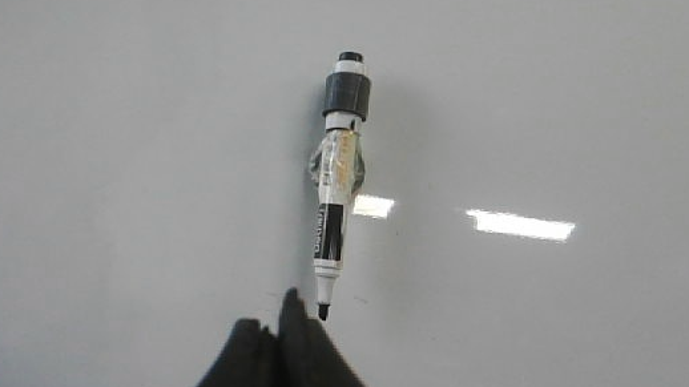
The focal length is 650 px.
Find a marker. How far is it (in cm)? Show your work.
Position in the image: (349, 85)
Edge pixels: (327, 314), (347, 52)
Size in pixels = sqrt((347 - 327)**2 + (314 - 52)**2) = 263 px
Physical size ~ 13.9 cm
Distance from the camera = focal length * physical size / size in pixels = 650 * 13.9 / 263 = 34.4 cm
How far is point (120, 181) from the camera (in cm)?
37.2
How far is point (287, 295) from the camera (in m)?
0.353
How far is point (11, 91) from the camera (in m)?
0.382
